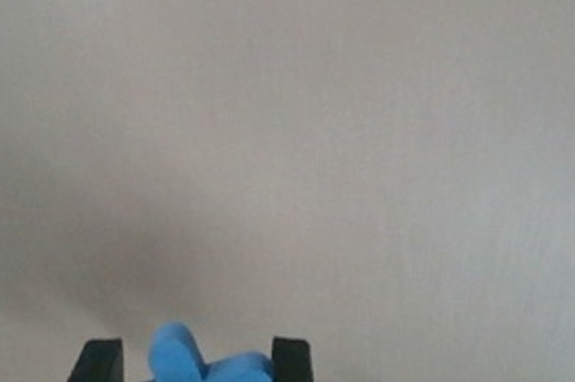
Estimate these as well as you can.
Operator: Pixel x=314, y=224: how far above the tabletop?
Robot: Its height is 0.0 cm.
